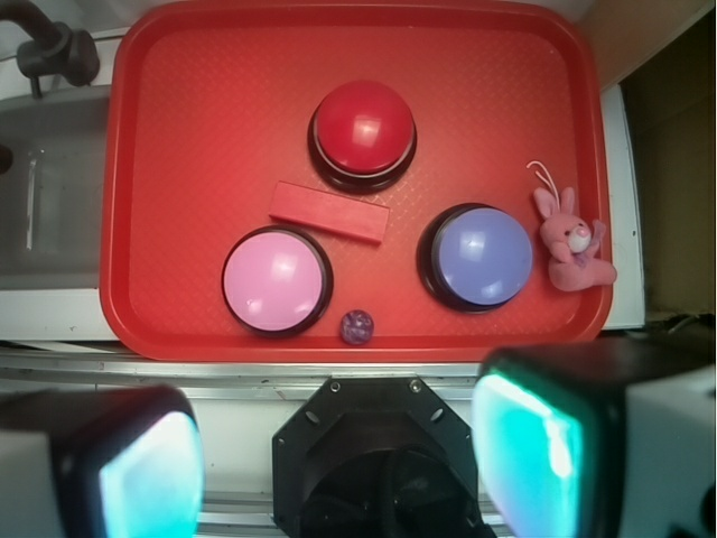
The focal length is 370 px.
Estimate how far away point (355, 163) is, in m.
0.27
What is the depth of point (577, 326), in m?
0.29
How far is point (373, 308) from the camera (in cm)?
29.7
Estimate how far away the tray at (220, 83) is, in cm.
29.7
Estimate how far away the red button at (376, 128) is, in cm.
27.6
